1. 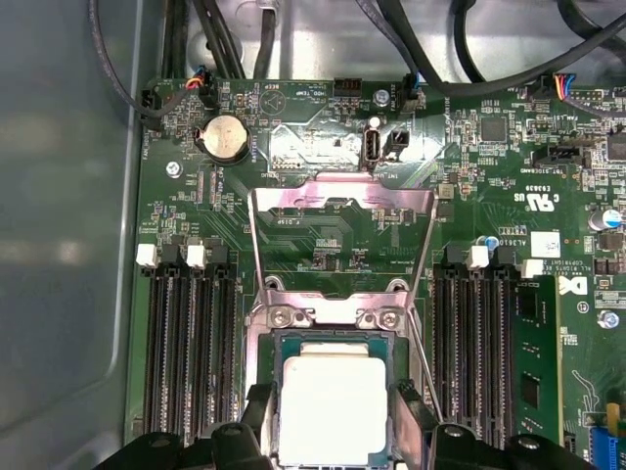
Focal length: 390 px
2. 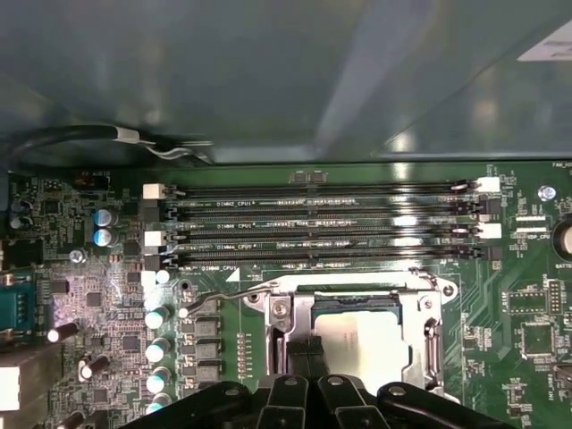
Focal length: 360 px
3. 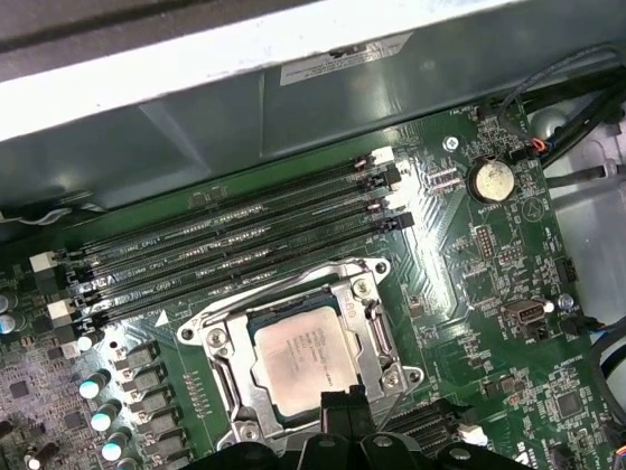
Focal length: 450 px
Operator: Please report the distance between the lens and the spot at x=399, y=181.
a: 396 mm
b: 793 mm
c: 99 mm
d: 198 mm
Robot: d
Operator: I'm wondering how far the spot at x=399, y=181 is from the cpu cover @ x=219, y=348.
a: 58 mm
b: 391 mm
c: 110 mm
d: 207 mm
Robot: c
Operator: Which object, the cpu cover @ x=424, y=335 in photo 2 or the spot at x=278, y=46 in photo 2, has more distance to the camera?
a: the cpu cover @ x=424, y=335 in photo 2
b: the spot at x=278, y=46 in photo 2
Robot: a
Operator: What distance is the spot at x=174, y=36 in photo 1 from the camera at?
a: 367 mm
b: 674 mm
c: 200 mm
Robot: c
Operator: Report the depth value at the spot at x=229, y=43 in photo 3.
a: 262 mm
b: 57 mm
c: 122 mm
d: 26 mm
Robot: b
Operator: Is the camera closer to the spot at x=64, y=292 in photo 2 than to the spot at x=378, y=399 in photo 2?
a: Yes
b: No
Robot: b
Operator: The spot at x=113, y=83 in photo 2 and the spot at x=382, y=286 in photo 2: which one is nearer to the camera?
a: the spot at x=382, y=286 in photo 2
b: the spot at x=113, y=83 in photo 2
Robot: b
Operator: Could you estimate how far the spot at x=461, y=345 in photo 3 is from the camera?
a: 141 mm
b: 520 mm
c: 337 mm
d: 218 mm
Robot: d
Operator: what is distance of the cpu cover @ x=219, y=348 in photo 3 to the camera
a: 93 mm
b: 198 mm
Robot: b
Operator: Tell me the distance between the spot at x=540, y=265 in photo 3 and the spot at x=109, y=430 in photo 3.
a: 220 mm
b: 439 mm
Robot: a
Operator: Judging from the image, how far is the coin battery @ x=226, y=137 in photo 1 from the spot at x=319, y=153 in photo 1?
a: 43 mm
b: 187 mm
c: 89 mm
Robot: a
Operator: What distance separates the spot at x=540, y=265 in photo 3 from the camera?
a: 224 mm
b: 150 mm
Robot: a
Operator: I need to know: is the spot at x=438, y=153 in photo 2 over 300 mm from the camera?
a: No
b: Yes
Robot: a
